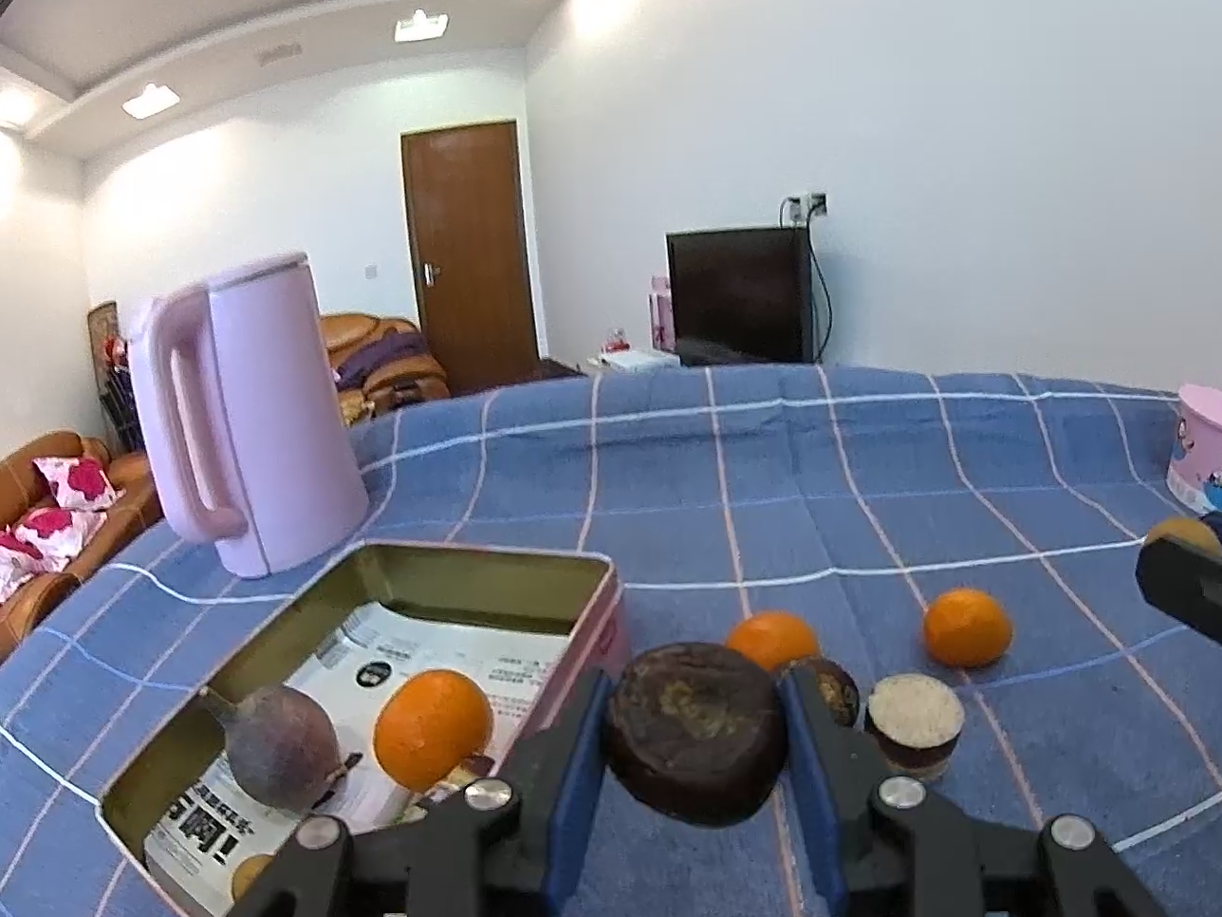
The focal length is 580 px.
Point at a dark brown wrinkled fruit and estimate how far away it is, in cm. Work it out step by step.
Pixel: (693, 717)
Opposite edges: (614, 690), (779, 772)
Size in the image = sqrt((779 - 614)^2 + (772 - 690)^2) = 184 px
Physical size ≈ 3.5 cm
Depth = focal length * physical size / size in the image = 580 * 3.5 / 184 = 11.0 cm
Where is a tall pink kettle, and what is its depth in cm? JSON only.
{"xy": [249, 451], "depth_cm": 30.0}
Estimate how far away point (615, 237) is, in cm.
275.6
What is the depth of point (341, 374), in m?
2.839
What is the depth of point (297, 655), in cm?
22.3
